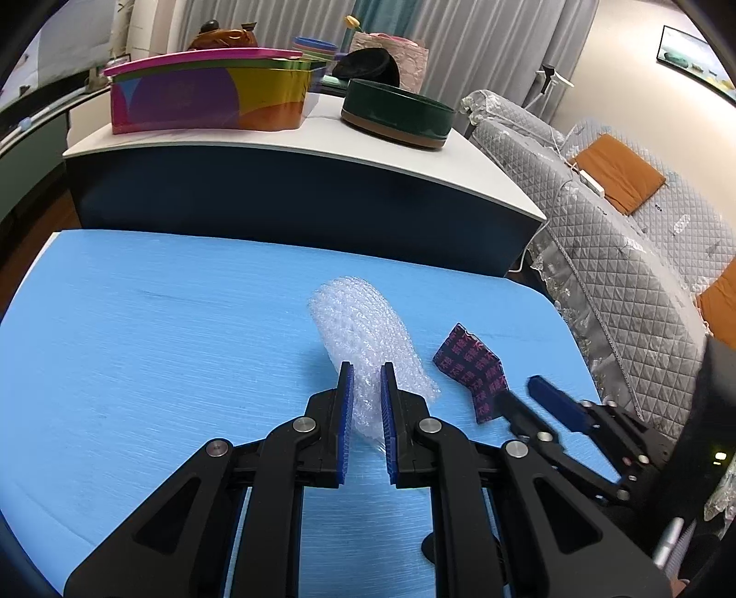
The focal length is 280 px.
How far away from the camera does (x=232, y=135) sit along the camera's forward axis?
0.203 m

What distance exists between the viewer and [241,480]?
0.060 meters

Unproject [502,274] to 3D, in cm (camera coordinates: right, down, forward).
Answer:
(17.4, -3.3, 34.0)

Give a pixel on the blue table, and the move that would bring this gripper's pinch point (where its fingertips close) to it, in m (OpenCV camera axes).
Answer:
[160,344], offset (-0.154, -0.002, 0.037)

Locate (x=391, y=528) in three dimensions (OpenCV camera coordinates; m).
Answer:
(0.014, 0.141, 0.133)

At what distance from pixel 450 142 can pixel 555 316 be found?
11.95 inches

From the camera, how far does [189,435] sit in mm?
137

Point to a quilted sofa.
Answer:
(620, 239)

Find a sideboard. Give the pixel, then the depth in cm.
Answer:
(298, 152), 21.2 cm

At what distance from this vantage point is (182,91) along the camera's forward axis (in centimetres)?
16.9

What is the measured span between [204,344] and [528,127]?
1890 millimetres

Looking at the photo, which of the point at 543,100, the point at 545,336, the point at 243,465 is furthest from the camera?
the point at 543,100

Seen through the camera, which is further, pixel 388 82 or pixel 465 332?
pixel 388 82

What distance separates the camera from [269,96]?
19.8cm

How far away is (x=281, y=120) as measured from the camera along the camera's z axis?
0.733ft

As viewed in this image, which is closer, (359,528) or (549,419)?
(359,528)

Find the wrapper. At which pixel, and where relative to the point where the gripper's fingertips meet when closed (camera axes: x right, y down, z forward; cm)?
(469, 368), offset (7.8, 1.8, 7.4)

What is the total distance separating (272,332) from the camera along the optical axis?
0.205 meters

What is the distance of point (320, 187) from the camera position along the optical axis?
23.8 cm

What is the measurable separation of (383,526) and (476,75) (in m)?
2.324

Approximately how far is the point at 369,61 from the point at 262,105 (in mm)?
448
